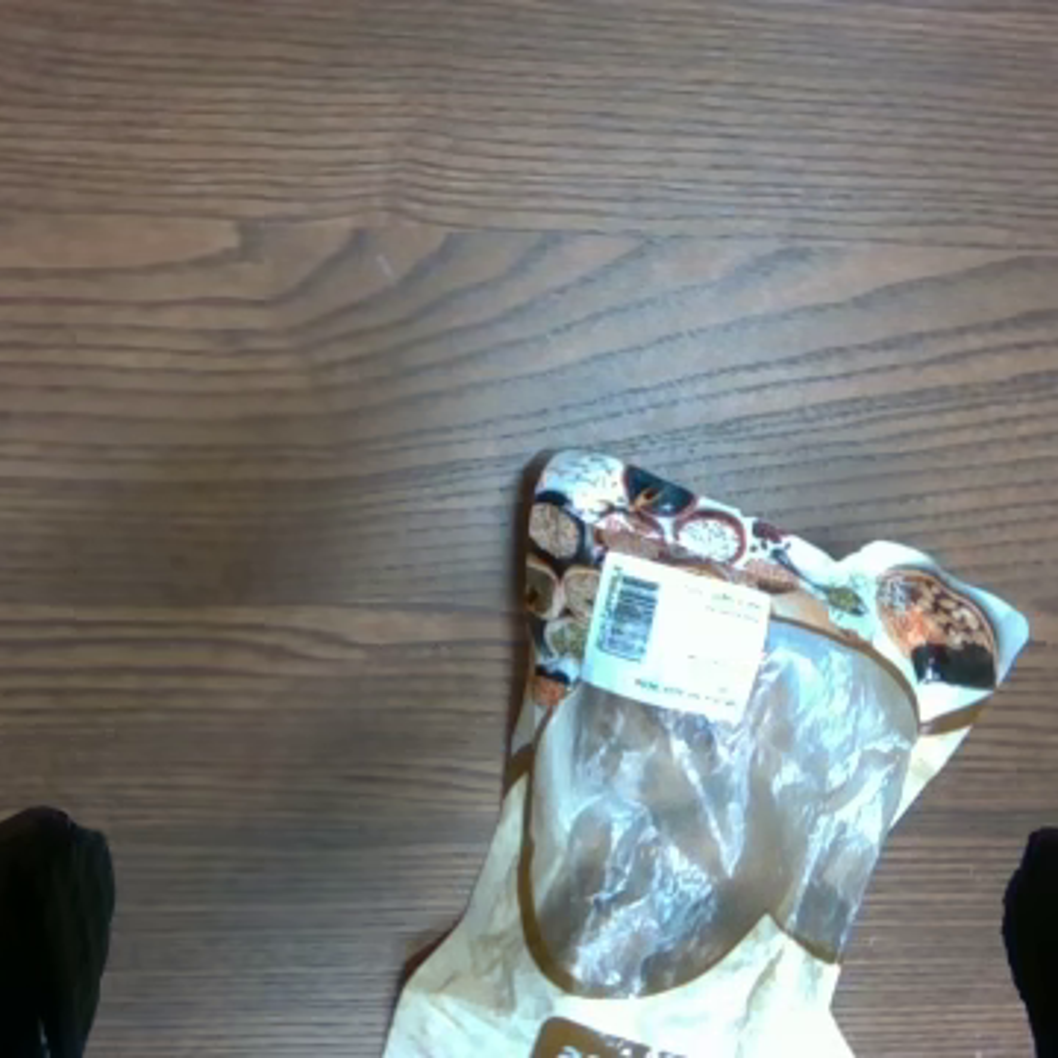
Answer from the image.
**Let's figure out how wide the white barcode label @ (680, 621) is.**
My estimate is 4.8 cm.

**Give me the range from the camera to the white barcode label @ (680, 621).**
Looks like 27.1 cm.

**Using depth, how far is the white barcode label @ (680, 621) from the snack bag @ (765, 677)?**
I get 2.9 cm.

